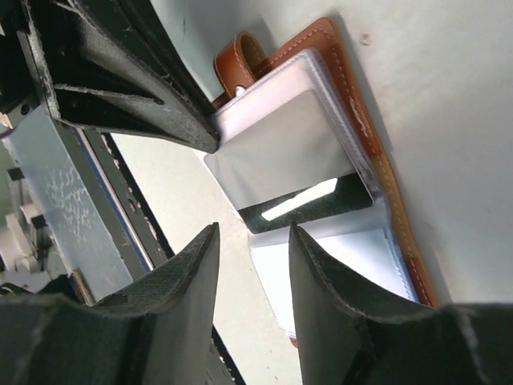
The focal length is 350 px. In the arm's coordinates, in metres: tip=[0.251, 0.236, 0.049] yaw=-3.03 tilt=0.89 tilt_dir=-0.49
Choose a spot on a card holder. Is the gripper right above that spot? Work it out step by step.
Card holder: at (243, 64)
Spot straight below the gripper: (298, 209)
Error right in the picture ≈ -0.031 m
Error up in the picture ≈ 0.065 m
Picture right, in the arm's axes = (cos(yaw), sin(yaw)) = (cos(-3.03), sin(-3.03)) = (-0.994, -0.111)
Picture up, in the arm's axes = (-sin(yaw), cos(yaw)) = (0.111, -0.994)
Move = error right × picture right + error up × picture up = -0.031 × (-0.994, -0.111) + 0.065 × (0.111, -0.994) = (0.038, -0.061) m
New position = tip + move = (0.251, 0.236) + (0.038, -0.061) = (0.289, 0.175) m
Length of the move = √(0.038² + (-0.061)²) = 0.072 m
Lined up (within 0.02 m)? 0.072 ≥ 0.02, so no
